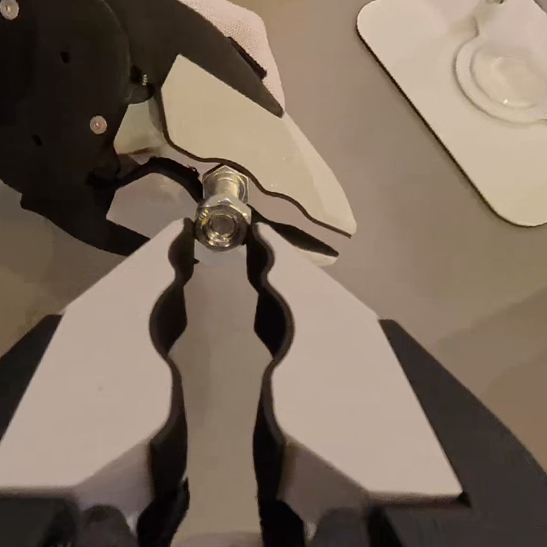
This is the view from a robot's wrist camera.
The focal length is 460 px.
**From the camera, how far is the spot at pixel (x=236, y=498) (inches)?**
about 10.2 inches

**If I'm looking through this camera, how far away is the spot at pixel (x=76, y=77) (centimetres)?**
about 14.5 centimetres

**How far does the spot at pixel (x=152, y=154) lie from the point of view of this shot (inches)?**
about 7.4 inches

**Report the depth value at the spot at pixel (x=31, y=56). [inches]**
about 5.6 inches

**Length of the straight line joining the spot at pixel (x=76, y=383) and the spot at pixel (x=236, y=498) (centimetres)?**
about 21.2 centimetres

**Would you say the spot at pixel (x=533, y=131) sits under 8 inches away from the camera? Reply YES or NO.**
NO

